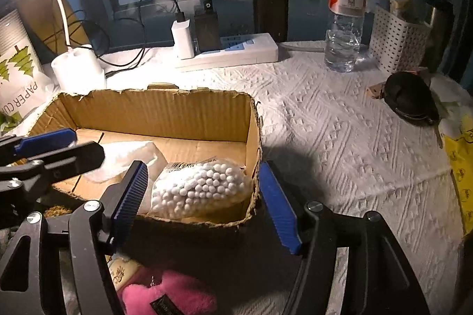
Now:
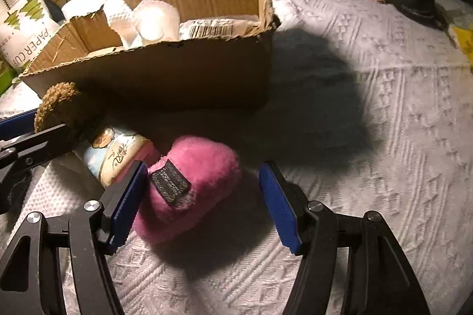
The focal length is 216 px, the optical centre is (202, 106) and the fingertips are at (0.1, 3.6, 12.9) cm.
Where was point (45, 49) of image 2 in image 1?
[35, 125]
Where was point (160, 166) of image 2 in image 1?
[157, 295]
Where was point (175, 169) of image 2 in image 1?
[172, 302]
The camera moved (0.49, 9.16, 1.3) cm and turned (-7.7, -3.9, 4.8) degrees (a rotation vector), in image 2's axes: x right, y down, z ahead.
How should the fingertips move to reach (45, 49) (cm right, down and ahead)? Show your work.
Same point in image 1: (35, 125)
Lens distortion: too large to triangulate
Estimated depth ≈ 21.7 cm
Right of the camera ≈ -20.3 cm
Down from the camera ≈ -7.4 cm
Offset = (right, down, depth) − fingertips = (-20.3, -7.4, 21.7) − (0.1, 3.6, 12.9) = (-20.4, -11.0, 8.8) cm
Between the fingers? no
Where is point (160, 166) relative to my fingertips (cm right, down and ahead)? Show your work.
Same point in image 1: (157, 295)
Lens distortion: too large to triangulate
Estimated depth ≈ 11.0 cm
Right of the camera ≈ -2.3 cm
Down from the camera ≈ 3.2 cm
Offset = (right, down, depth) − fingertips = (-2.3, 3.2, 11.0) − (0.1, 3.6, 12.9) = (-2.4, -0.4, -1.9) cm
Between the fingers? maybe
